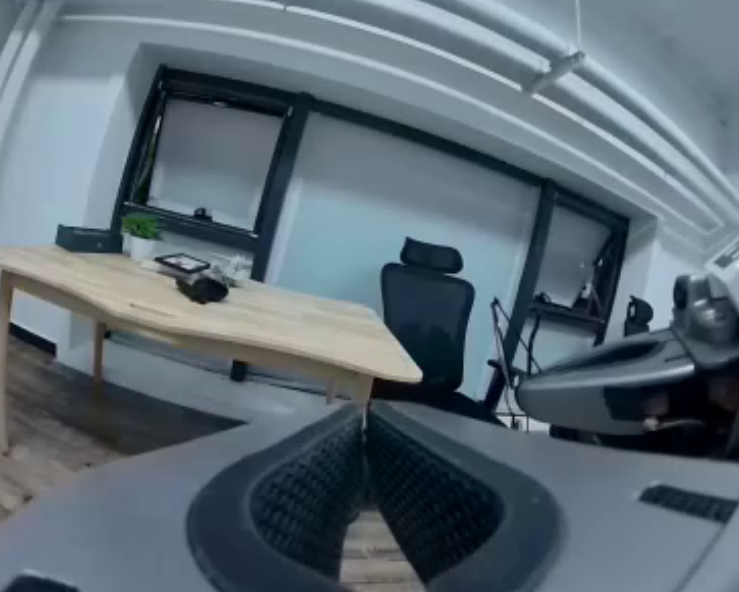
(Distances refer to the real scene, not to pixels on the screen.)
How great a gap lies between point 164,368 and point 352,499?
2.009 meters

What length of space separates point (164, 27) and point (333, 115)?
107.6 cm

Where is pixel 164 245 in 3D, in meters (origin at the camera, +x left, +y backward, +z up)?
(1.202, -1.586, 0.272)

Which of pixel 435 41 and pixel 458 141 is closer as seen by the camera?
pixel 435 41

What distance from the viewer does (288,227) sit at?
1.733m

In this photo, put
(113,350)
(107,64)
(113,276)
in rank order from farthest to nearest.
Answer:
1. (113,350)
2. (107,64)
3. (113,276)

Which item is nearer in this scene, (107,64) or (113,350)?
(107,64)

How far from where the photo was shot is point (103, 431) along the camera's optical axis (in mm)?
1033

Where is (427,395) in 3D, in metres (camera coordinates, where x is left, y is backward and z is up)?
(-0.267, -1.392, -0.460)

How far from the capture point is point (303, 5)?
977mm

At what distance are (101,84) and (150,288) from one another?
1305 millimetres

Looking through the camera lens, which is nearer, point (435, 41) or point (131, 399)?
point (435, 41)

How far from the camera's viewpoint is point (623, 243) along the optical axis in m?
2.121

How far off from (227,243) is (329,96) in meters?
1.015

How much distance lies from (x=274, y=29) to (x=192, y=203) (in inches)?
43.87

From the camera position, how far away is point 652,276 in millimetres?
1876

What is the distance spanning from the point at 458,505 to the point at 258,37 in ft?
6.033

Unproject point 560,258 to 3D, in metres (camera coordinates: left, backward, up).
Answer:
(-1.518, -2.212, 0.274)

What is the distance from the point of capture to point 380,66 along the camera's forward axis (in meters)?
1.317

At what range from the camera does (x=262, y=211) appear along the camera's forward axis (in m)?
1.616

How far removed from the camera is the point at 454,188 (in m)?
1.843

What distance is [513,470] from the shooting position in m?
0.069

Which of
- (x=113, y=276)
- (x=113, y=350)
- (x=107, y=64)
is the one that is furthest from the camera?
(x=113, y=350)
